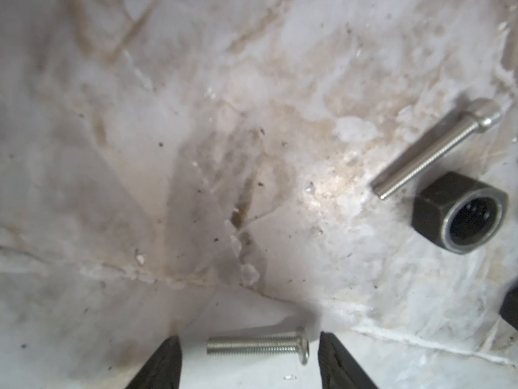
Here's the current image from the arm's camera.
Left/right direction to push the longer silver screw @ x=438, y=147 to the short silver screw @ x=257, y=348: left.
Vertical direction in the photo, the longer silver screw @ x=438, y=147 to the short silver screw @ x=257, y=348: down.
